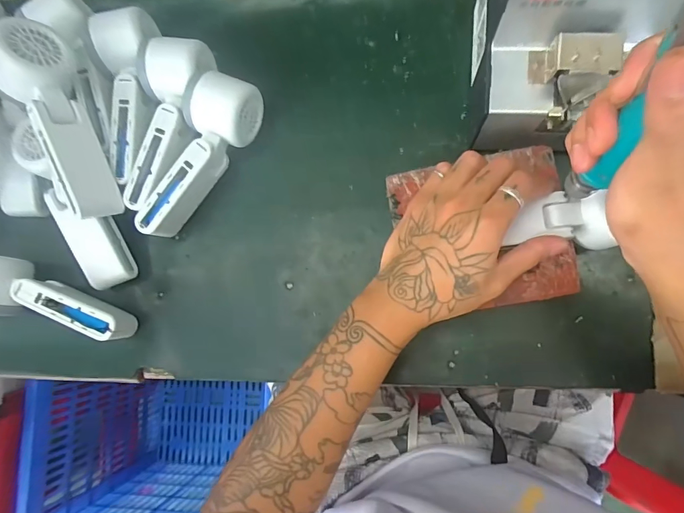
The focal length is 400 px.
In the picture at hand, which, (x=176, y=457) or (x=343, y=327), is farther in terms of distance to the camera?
(x=176, y=457)

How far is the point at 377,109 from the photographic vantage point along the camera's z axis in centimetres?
40.2

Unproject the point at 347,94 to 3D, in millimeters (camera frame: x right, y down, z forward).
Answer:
(8, -160, 407)

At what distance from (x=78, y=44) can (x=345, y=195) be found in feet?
0.916

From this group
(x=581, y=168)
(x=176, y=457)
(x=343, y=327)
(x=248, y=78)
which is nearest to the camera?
(x=581, y=168)

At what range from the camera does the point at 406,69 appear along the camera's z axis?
40.2 cm

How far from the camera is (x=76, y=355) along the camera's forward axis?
0.673 m

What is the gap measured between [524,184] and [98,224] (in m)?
0.372

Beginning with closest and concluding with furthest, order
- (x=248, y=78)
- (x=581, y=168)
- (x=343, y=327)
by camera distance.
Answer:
(x=581, y=168) < (x=343, y=327) < (x=248, y=78)

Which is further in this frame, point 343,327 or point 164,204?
point 164,204

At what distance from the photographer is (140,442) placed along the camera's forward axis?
3.531 feet

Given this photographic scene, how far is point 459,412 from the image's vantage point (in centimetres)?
53.1

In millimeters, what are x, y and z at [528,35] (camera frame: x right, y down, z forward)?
(144, -168, 305)

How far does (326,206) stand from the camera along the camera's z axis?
397 mm

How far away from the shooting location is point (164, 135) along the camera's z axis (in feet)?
1.277

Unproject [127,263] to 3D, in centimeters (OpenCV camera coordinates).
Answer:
(-20.5, 0.8, 40.1)

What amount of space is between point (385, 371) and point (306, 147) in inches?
9.07

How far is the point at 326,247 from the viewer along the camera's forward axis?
0.393 m

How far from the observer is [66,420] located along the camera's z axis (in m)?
0.830

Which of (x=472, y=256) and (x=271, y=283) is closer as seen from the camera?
(x=472, y=256)

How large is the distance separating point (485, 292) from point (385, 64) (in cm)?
25.5

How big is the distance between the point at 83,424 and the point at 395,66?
94.1cm

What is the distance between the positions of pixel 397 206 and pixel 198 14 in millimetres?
288
